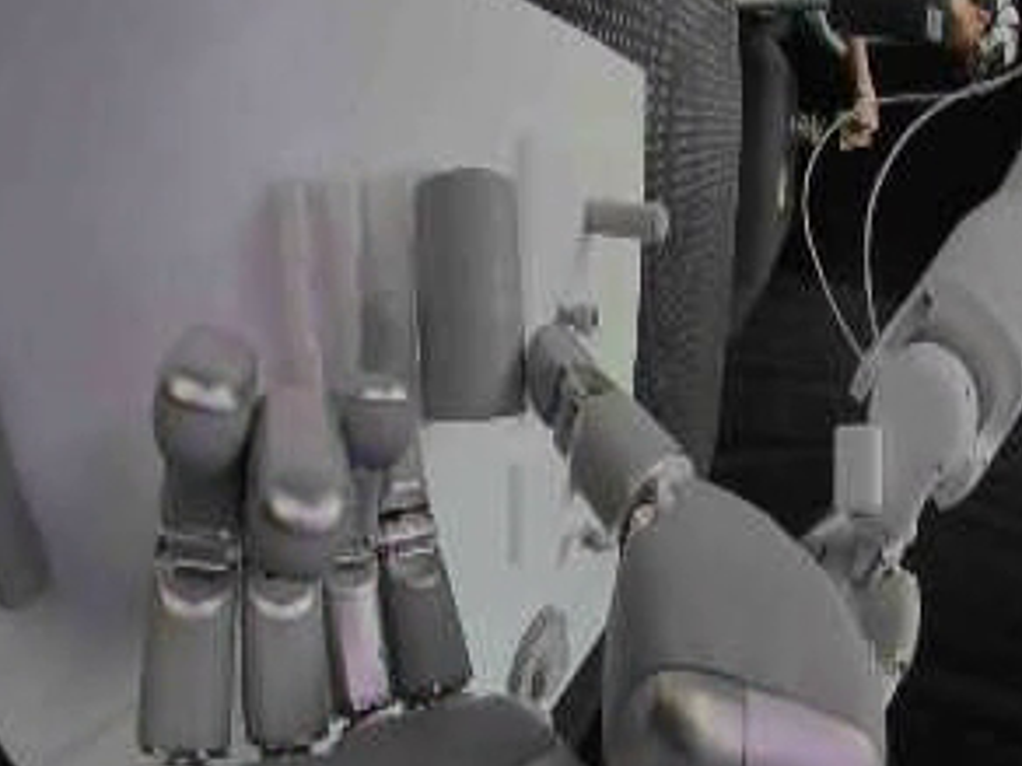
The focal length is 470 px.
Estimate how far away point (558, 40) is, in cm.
19.3
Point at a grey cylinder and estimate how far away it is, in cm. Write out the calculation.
Location: (467, 292)
Edge pixels: (416, 298), (521, 292)
Size in pixels = √((521 − 416)² + (298 − 292)²) = 105 px
Actual size ≈ 3.2 cm
Depth = focal length × actual size / size in pixels = 470 × 3.2 / 105 = 14.3 cm
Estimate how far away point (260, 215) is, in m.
0.113
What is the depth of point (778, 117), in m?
1.124
